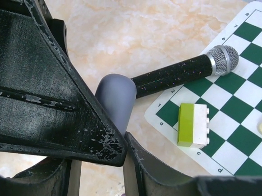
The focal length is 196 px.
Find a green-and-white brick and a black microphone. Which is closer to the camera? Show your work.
Green-and-white brick: at (192, 125), depth ≈ 29.6 cm
Black microphone: at (183, 72), depth ≈ 32.7 cm
Depths: 29.6 < 32.7
Closer to the camera: green-and-white brick
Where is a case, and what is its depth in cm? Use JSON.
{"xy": [116, 101], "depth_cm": 11.8}
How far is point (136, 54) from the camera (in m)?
0.406
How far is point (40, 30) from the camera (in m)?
0.083
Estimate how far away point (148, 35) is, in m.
0.418
